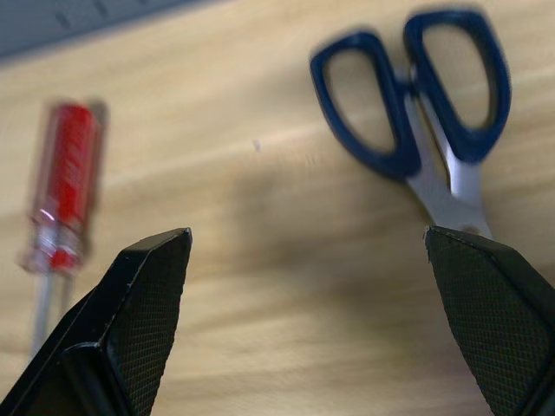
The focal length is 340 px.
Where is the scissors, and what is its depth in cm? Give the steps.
Position in the image: (453, 205)
Opposite edges: (352, 154), (508, 110)
Span in the image = √((508 − 352)² + (154 − 110)²) = 162 px
True span ≈ 7.3 cm
Distance from the camera = focal length × true span ÷ span in the image = 340 × 7.3 ÷ 162 = 15.3 cm
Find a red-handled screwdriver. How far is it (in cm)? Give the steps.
Position in the image: (66, 184)
Opposite edges: (33, 225), (85, 234)
Span in the image = √((85 − 33)² + (234 − 225)²) = 53 px
True span ≈ 2.7 cm
Distance from the camera = focal length × true span ÷ span in the image = 340 × 2.7 ÷ 53 = 17.3 cm
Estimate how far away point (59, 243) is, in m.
0.178
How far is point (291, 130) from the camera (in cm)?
17.5
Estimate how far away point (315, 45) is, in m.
0.186
